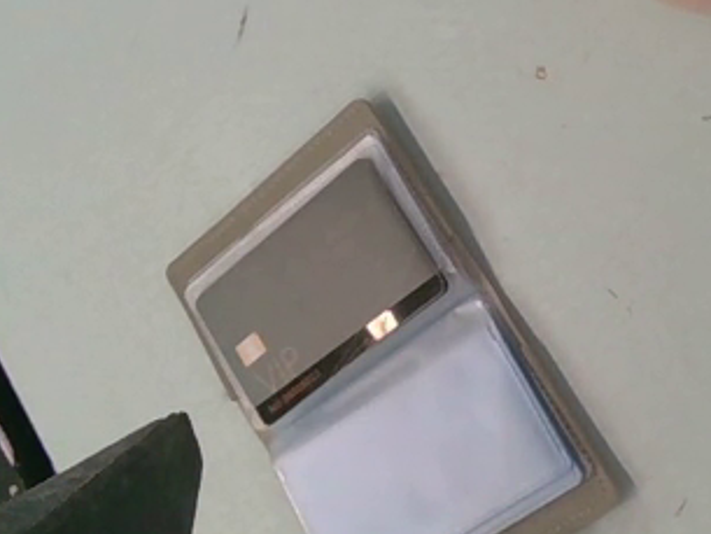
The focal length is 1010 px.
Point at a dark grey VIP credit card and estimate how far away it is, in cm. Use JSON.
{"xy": [336, 278], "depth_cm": 33.8}
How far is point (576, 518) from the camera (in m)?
0.316
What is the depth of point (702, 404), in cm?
30.9
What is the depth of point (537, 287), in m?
0.326
